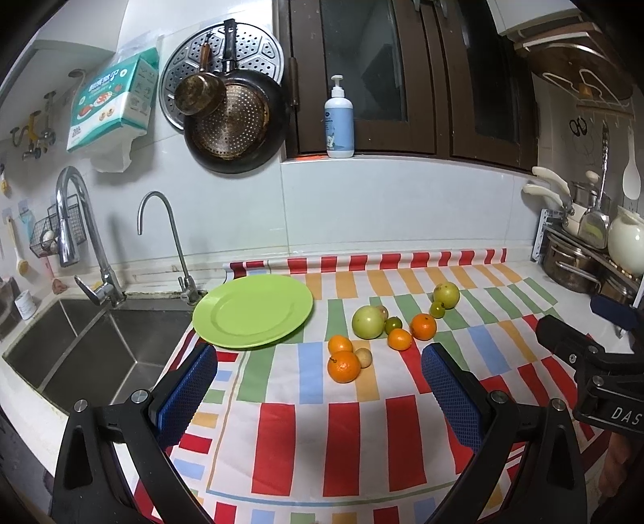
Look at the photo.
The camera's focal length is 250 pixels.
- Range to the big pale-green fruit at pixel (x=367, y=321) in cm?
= 34.7
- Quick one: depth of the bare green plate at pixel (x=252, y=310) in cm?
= 43.3
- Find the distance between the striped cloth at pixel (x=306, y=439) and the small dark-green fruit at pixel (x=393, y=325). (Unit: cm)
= 20.8
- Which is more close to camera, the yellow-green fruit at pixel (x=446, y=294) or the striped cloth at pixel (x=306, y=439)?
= striped cloth
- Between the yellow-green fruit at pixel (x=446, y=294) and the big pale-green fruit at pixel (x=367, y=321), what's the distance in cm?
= 15.8
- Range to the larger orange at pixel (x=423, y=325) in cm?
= 33.6
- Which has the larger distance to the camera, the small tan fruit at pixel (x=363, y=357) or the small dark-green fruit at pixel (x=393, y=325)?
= small dark-green fruit
